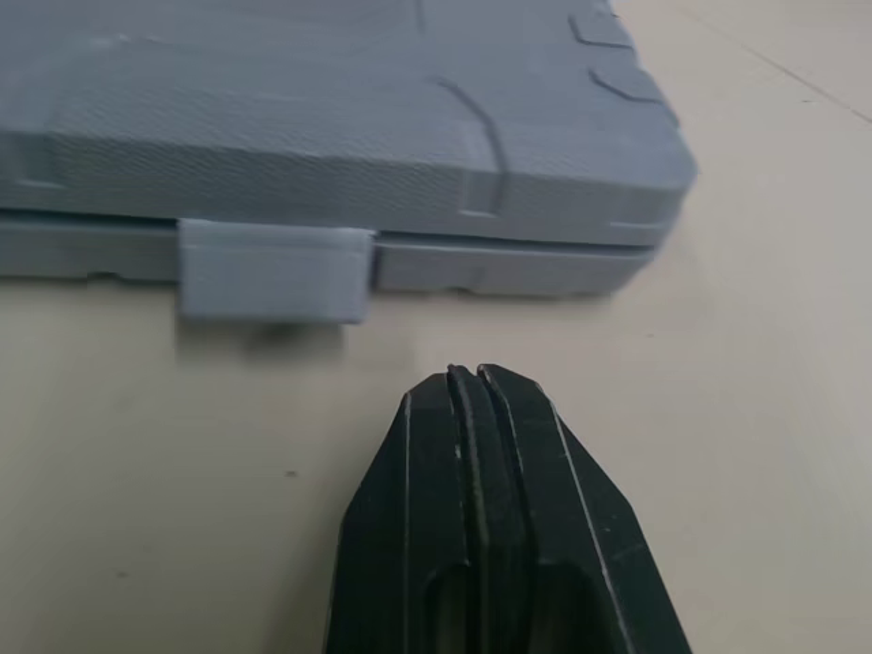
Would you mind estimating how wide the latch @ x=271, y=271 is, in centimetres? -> Looks like 1.9 cm.
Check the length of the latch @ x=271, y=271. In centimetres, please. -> Roughly 3.7 cm.
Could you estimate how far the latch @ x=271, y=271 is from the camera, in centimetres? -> I'd say 10.7 cm.
